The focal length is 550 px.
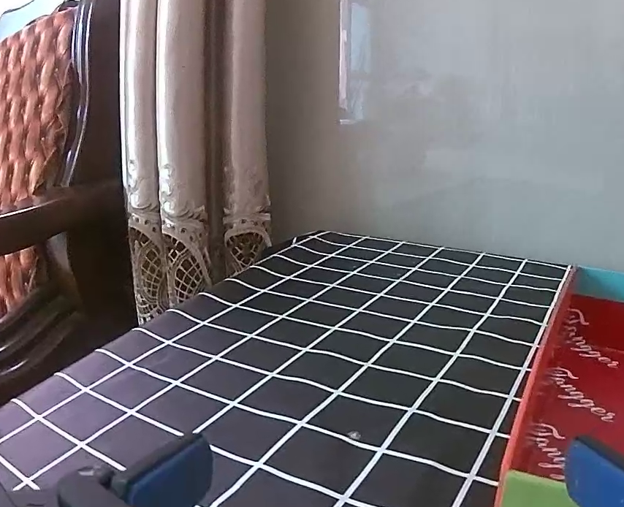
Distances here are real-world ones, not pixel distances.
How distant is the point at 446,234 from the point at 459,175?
7.4 centimetres

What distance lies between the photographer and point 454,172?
61.5 centimetres

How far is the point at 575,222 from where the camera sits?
1.804ft

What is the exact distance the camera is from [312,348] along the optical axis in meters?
0.37

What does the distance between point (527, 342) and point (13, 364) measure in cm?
61.1

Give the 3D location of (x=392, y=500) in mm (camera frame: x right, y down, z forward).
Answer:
(34, 109, 222)

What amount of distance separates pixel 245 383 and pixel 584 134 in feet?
1.44

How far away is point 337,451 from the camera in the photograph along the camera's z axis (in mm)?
260

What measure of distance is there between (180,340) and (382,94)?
1.316 feet

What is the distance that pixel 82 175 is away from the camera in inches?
28.37

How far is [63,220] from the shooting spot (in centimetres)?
65.7

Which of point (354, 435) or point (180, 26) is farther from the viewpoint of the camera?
point (180, 26)

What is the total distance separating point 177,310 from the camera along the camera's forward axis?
0.45 m

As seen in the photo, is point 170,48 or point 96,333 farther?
point 96,333

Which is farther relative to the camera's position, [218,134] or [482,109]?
[218,134]

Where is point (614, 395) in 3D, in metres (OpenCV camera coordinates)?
(0.182, 0.084, 0.286)

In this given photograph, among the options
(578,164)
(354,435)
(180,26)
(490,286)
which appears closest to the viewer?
(354,435)

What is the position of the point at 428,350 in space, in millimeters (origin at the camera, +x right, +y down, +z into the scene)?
(79, 66, 362)

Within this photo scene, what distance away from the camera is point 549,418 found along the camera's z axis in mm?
269

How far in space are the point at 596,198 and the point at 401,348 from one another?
12.65 inches

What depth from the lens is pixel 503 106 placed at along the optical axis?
567mm

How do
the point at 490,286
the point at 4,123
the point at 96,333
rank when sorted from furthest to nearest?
the point at 4,123
the point at 96,333
the point at 490,286

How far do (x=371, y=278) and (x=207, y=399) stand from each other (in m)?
0.24
